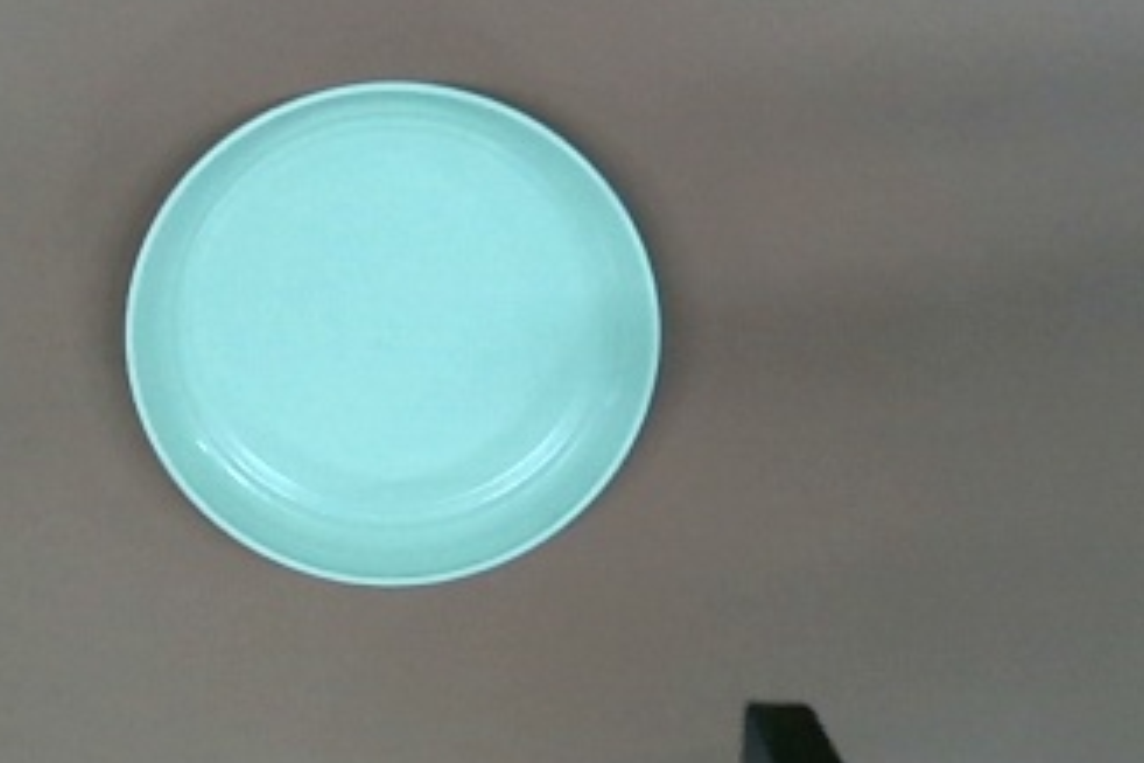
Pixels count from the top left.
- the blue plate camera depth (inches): 20.7
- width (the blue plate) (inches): 7.9
